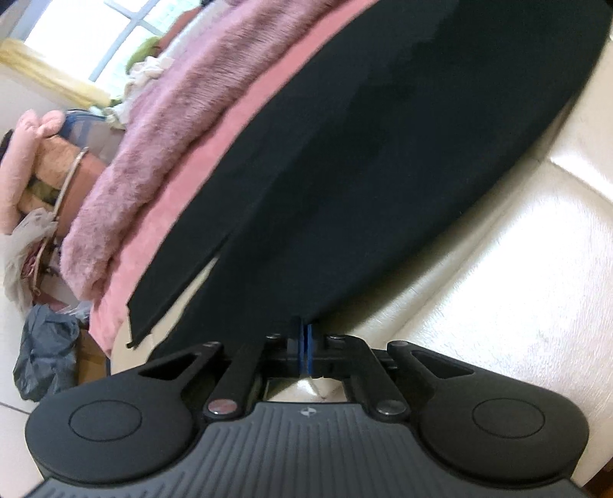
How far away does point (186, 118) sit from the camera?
37.8cm

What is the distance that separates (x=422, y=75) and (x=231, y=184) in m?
0.231

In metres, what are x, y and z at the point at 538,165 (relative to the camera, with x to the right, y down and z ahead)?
(0.136, -0.052, 0.122)

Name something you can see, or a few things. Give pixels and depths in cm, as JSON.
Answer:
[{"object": "pink sheet", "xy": [223, 135], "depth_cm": 39.1}, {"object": "fluffy pink blanket", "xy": [172, 126], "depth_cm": 37.8}]

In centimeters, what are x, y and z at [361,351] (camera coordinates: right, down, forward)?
(1.8, 3.4, 9.3)

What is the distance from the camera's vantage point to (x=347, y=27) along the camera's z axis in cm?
28.7

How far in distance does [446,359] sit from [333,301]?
3.54 inches

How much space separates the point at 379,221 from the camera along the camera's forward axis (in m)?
0.170

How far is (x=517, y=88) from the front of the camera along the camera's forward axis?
131 millimetres

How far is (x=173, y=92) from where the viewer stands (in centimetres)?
36.1

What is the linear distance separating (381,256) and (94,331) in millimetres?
630

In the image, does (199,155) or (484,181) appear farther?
(199,155)

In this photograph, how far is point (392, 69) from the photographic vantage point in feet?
0.657

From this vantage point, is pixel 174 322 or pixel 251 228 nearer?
pixel 251 228

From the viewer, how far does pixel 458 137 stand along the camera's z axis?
153 millimetres

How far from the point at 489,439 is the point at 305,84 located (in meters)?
0.349

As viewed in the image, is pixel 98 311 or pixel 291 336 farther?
pixel 98 311

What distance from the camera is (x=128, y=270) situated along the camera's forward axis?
1.419 ft
